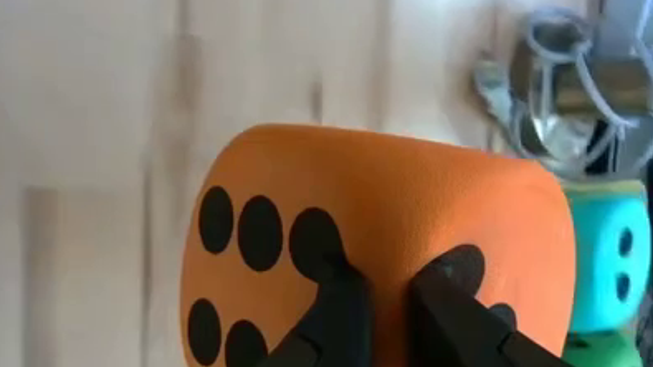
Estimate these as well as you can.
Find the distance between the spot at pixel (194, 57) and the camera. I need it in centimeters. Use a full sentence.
The camera is separated from the spot at pixel (194, 57) by 23.2 centimeters.
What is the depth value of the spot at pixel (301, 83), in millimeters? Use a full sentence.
The spot at pixel (301, 83) lies at roughly 265 millimeters from the camera.
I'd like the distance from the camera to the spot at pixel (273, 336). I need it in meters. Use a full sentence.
In camera coordinates, the spot at pixel (273, 336) has a depth of 0.117 meters.
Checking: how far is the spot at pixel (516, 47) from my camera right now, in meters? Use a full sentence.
Along the camera's viewing axis, the spot at pixel (516, 47) is 0.368 meters out.
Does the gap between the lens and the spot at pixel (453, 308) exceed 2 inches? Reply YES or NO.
YES
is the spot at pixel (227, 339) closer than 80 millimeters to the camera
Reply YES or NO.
NO
